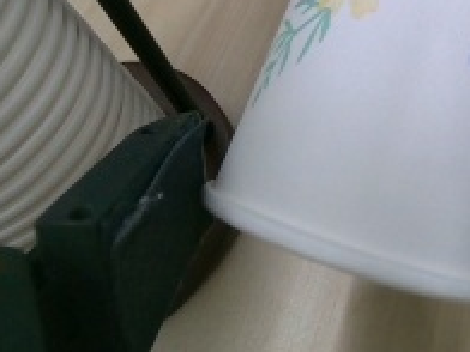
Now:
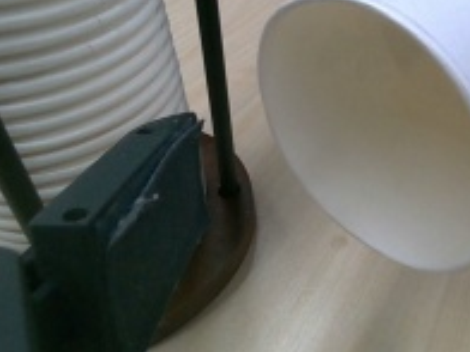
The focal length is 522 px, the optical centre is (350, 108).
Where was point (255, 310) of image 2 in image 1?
[261, 254]
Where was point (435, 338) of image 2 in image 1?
hidden
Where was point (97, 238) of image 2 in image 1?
on the gripper
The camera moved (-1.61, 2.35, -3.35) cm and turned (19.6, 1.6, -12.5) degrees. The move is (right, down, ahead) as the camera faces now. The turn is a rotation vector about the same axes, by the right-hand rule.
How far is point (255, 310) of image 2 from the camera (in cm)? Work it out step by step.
Match in image 1: (261, 254)
Lens distortion: small
Without the rotation = (261, 254) rotated by (-19.6, -1.6, 12.5) degrees = (173, 446)
Parallax in y = 446 − 310 = 136 px
Pixels from centre = 446 − 108 = 338 px
Depth = (focal length × move down − pixels from centre × move ahead) / parallax = (522 × 2.35 − 338 × (-3.35)) / 136 = (1226.7 − (-1132.3)) / 136 = 2359 / 136 = 17.3 cm
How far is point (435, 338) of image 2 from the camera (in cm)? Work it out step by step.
Match in image 1: hidden, so can't triangulate
Estimated depth ≈ 16.9 cm
